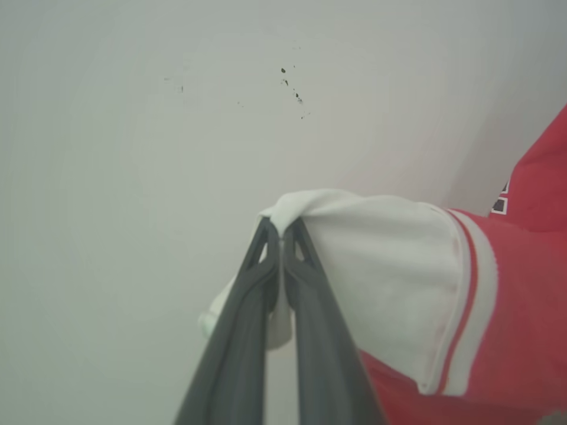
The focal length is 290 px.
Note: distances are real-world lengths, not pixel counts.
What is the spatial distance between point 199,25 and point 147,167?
0.505 ft

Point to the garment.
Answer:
(556, 278)

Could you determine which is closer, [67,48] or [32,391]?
[67,48]

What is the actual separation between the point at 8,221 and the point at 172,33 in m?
0.241

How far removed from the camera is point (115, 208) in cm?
30.8

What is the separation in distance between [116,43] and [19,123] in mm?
119

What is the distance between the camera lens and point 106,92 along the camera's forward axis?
0.280 m

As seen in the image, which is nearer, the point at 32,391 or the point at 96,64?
the point at 96,64

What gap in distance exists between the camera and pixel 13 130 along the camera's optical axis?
0.270 metres

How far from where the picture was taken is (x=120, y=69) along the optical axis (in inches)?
10.95

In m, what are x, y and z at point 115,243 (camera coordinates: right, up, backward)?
(-0.180, -0.033, -0.317)

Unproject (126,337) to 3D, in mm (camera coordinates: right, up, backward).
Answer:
(-180, -143, -337)

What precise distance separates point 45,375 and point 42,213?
185 mm

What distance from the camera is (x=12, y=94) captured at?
0.869 ft

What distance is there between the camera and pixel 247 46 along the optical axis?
0.300 metres

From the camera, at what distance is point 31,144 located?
27.5cm

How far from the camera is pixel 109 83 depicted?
0.915 ft
